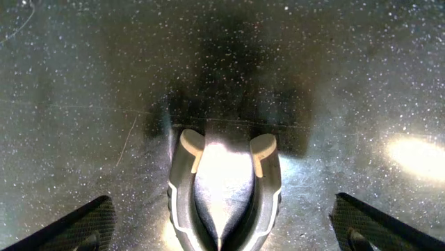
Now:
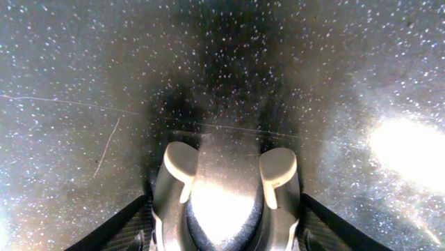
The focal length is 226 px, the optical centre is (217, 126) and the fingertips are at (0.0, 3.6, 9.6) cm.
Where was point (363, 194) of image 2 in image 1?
[326, 169]
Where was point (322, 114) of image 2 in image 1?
[283, 105]
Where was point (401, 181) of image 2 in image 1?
[353, 156]
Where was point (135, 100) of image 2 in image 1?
[148, 103]
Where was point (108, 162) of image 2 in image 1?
[128, 152]
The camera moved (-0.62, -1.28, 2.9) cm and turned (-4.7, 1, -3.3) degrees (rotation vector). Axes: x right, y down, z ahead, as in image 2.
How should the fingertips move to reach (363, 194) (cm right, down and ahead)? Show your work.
In image 1: (326, 169)
Lens distortion: small
Without the rotation = (326, 169) rotated by (4.7, -1, 3.3) degrees = (318, 156)
Parallax in x = 318 − 363 = -45 px
Pixels from centre = 318 − 217 = 101 px
Depth = (focal length × move right − pixels from centre × move ahead) ÷ parallax = (226 × (-0.62) − 101 × 2.9) ÷ (-45) = (-140.12 − 292.9) ÷ (-45) = -433.02 ÷ (-45) = 9.6 cm
Right of the camera = (x − centre x) × depth ÷ focal length = (363 − 217) × 9.6 ÷ 226 = 6.2 cm
Down from the camera = (y − centre y) × depth ÷ focal length = (194 − 126) × 9.6 ÷ 226 = 2.9 cm
From the fingertips = (right, down, depth) − fingertips = (6.2, 2.9, 9.6) − (0.0, 3.6, 9.6) = (6.2, -0.7, 0.0) cm
Is that point where the fingertips would close? no
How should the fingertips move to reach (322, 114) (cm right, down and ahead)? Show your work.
In image 1: (283, 105)
Lens distortion: small
Without the rotation = (283, 105) rotated by (4.7, -1, 3.3) degrees = (281, 90)
Parallax in x = 281 − 322 = -41 px
Pixels from centre = 281 − 217 = 64 px
Depth = (focal length × move right − pixels from centre × move ahead) ÷ parallax = (226 × (-0.62) − 64 × 2.9) ÷ (-41) = (-140.12 − 185.6) ÷ (-41) = -325.72 ÷ (-41) = 7.9 cm
Right of the camera = (x − centre x) × depth ÷ focal length = (322 − 217) × 7.9 ÷ 226 = 3.7 cm
Down from the camera = (y − centre y) × depth ÷ focal length = (114 − 126) × 7.9 ÷ 226 = -0.4 cm
From the fingertips = (right, down, depth) − fingertips = (3.7, -0.4, 7.9) − (0.0, 3.6, 9.6) = (3.7, -4.0, -1.7) cm
Is that point where the fingertips would close? no
